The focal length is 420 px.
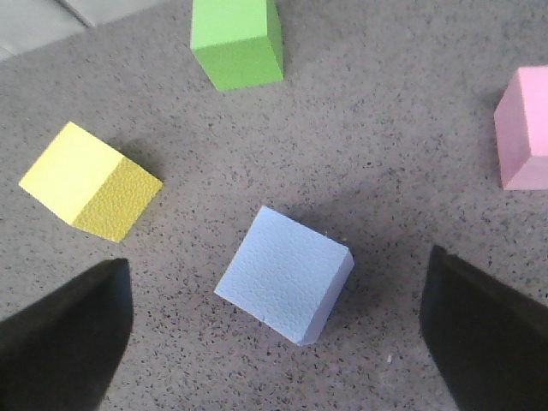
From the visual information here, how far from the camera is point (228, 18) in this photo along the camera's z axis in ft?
1.047

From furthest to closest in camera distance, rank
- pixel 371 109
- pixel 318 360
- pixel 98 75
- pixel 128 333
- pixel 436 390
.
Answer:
pixel 98 75, pixel 371 109, pixel 318 360, pixel 436 390, pixel 128 333

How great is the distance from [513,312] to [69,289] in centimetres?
7.9

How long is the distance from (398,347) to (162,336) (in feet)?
0.542

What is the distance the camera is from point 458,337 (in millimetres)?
86

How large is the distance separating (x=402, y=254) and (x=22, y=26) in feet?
1.360

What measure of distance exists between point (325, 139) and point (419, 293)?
0.131 metres

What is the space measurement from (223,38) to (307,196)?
13.4 cm

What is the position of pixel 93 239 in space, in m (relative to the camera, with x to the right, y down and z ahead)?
(-0.149, 0.044, 0.347)

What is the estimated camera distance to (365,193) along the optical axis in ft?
1.008

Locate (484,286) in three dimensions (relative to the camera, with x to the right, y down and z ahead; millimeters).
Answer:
(40, 19, 80)

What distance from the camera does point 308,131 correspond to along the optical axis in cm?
33.6

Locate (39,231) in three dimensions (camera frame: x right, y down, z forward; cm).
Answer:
(-20.1, 3.9, 36.3)

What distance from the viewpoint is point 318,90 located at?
34.7 cm

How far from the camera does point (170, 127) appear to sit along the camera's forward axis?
1.206 feet

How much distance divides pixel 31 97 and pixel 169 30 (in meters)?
0.153

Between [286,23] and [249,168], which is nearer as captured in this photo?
[249,168]

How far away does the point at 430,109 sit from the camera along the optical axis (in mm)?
318

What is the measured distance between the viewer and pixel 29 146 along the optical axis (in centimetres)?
39.8

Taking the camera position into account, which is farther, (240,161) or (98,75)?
(98,75)

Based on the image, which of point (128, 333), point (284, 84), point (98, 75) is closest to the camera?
point (128, 333)

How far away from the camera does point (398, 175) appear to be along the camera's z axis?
0.306m

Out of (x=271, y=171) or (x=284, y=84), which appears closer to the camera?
(x=271, y=171)
